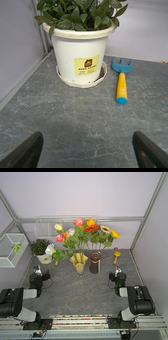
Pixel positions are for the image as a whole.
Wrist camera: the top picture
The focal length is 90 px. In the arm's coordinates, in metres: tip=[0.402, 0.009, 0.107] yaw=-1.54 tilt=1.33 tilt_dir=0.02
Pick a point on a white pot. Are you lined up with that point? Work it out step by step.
White pot: at (78, 57)
Where the gripper would land if it went straight down: (83, 161)
Gap right in the picture ~ -0.017 m
Gap up in the picture ~ 0.157 m
Picture right, in the arm's axes = (cos(yaw), sin(yaw)) = (cos(-1.54), sin(-1.54)) = (0.031, -1.000)
Picture up, in the arm's axes = (-sin(yaw), cos(yaw)) = (1.000, 0.031)
Move = gap right * picture right + gap up * picture up = -0.017 * (0.031, -1.000) + 0.157 * (1.000, 0.031) = (0.156, 0.022) m
Target = tip + move = (0.402, 0.009) + (0.156, 0.022) = (0.558, 0.031) m
Length of the move = sqrt(0.156**2 + 0.022**2) = 0.158 m
Lined up (within 0.02 m)? 0.158 >= 0.02, so no
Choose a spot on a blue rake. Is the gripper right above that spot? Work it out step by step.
Blue rake: at (122, 81)
Where the gripper would land if it went straight down: (83, 161)
Gap right in the picture ~ 0.108 m
Gap up in the picture ~ 0.170 m
Picture right, in the arm's axes = (cos(yaw), sin(yaw)) = (cos(-1.54), sin(-1.54)) = (0.031, -1.000)
Picture up, in the arm's axes = (-sin(yaw), cos(yaw)) = (1.000, 0.031)
Move = gap right * picture right + gap up * picture up = 0.108 * (0.031, -1.000) + 0.170 * (1.000, 0.031) = (0.173, -0.103) m
Target = tip + move = (0.402, 0.009) + (0.173, -0.103) = (0.575, -0.094) m
Length of the move = sqrt(0.173**2 + (-0.103)**2) = 0.201 m
Lined up (within 0.02 m)? 0.201 >= 0.02, so no
